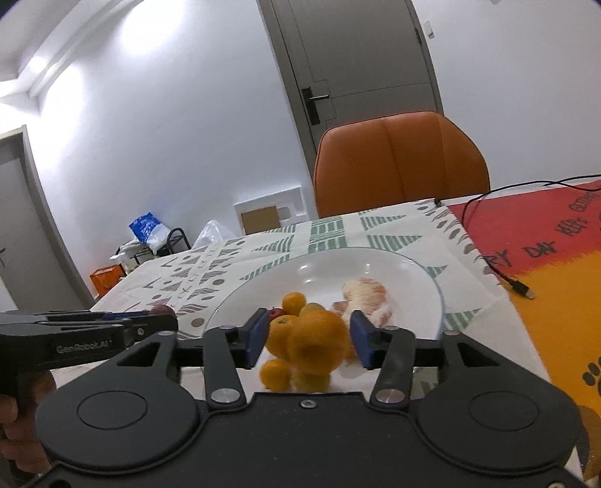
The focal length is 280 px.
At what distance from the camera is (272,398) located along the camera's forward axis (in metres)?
0.057

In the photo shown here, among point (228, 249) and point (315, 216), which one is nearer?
point (228, 249)

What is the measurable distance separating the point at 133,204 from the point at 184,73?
1.060 m

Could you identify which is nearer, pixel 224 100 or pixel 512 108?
pixel 512 108

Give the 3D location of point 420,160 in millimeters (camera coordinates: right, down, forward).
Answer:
(302, -237, 688)

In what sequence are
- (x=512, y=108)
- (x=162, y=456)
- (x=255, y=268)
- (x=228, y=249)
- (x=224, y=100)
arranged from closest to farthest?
1. (x=162, y=456)
2. (x=255, y=268)
3. (x=228, y=249)
4. (x=512, y=108)
5. (x=224, y=100)

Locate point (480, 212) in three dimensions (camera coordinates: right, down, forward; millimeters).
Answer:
(272, -57, 381)

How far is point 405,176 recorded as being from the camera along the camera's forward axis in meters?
0.713

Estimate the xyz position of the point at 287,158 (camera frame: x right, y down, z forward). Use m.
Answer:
(-0.125, -0.544, 1.630)

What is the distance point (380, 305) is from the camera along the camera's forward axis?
0.221 m

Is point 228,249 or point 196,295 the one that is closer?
point 196,295

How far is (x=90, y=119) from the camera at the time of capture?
1.565m

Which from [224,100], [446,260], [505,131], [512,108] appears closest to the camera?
[446,260]

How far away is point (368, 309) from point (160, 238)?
1.904 meters

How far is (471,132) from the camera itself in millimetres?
1141

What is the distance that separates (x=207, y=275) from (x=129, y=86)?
1.948 meters

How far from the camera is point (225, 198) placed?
177.8cm

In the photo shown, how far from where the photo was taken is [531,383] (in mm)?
48

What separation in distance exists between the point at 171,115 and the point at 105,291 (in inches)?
67.79

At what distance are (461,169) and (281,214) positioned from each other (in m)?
1.260

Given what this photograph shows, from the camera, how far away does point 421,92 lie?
4.457 feet

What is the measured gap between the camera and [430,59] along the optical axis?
1.248 m

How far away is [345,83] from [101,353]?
5.439 ft
